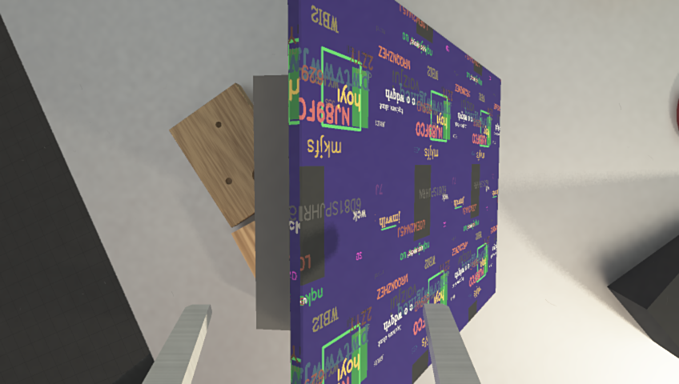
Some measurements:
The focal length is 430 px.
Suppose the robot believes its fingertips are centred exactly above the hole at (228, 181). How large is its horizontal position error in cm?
11 cm
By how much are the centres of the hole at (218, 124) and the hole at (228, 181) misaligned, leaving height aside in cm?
5 cm
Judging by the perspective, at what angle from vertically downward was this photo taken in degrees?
8 deg
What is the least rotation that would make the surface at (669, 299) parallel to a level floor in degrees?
20 deg
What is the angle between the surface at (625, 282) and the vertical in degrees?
0 deg
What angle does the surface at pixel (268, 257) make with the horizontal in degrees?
0 deg
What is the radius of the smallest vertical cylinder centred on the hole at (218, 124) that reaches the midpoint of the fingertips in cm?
13 cm
